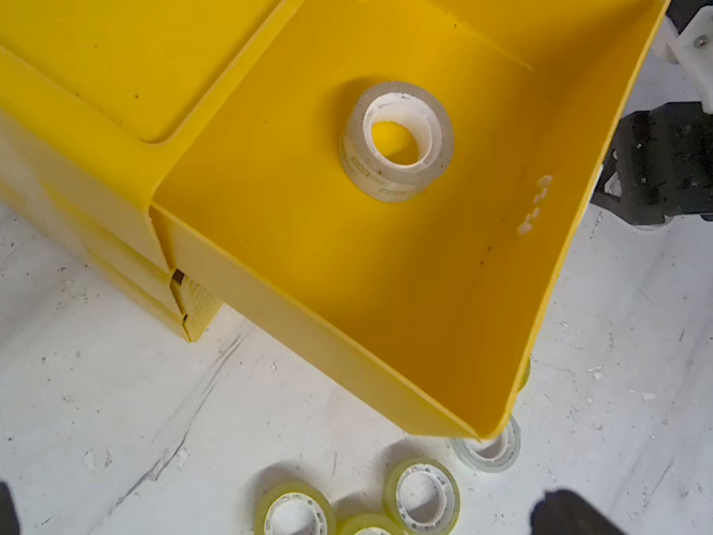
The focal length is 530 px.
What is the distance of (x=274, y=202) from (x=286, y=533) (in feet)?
0.666

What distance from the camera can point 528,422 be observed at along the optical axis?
388 millimetres

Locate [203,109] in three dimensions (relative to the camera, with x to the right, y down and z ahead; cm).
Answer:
(-4.7, -4.5, 15.4)

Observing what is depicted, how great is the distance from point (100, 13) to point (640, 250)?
1.369 ft

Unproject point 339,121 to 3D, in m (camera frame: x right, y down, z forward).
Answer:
(-0.009, -0.064, 0.244)

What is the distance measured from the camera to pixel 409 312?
0.232m

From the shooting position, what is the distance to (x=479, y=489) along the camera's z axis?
368 mm

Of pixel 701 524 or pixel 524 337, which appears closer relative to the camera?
pixel 524 337

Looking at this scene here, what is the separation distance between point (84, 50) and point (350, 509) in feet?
0.948

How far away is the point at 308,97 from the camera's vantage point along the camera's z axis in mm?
243

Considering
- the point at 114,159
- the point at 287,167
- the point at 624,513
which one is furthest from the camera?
the point at 624,513

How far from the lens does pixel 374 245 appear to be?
0.234 metres

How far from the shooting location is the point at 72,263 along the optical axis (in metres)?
0.346

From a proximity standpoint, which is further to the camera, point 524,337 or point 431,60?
point 431,60

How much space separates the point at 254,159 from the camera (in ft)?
0.748

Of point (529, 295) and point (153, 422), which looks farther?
point (153, 422)

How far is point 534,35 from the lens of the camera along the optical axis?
0.873 ft

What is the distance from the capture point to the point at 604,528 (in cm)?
9.4

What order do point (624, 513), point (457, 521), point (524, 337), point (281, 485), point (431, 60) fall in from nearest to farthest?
1. point (524, 337)
2. point (431, 60)
3. point (281, 485)
4. point (457, 521)
5. point (624, 513)

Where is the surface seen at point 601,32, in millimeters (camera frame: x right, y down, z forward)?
(107, -100, 250)

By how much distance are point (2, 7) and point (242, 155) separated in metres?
0.103

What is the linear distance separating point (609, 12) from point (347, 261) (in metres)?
0.151

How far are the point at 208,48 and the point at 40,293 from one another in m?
0.253
